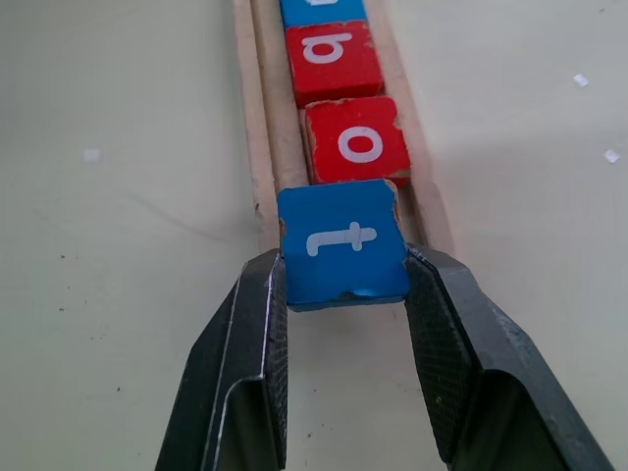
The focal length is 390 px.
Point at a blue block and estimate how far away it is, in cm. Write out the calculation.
Location: (343, 245)
Edges: (281, 250), (403, 239)
Apparent span = sqrt((403 - 281)^2 + (250 - 239)^2) = 122 px
Actual span: about 3.1 cm
Distance = focal length * actual span / apparent span = 390 * 3.1 / 122 = 9.9 cm
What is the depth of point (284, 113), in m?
0.14
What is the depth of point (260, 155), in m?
0.13
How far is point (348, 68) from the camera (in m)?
0.14
